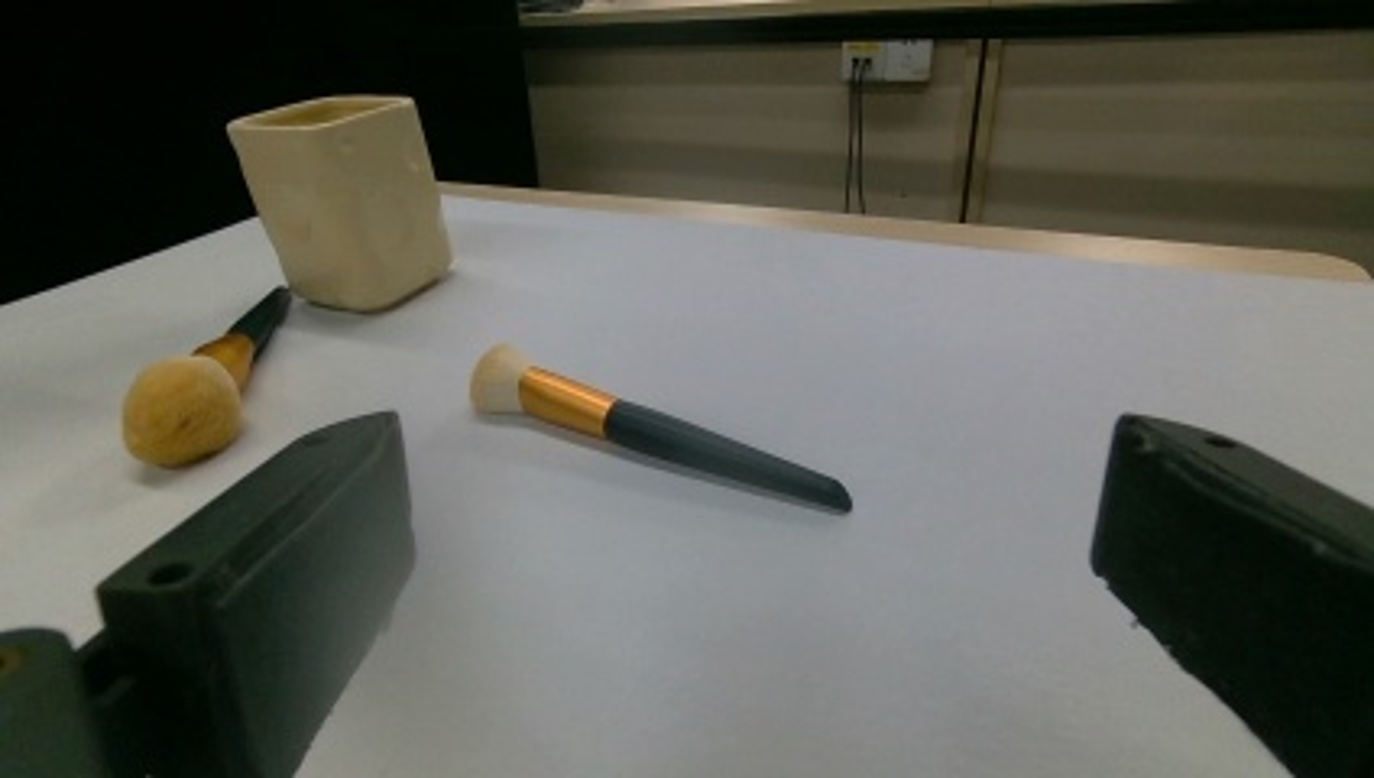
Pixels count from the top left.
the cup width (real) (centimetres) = 9.7
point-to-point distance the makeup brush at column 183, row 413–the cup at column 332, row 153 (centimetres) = 15.5
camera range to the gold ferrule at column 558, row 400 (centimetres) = 29.1
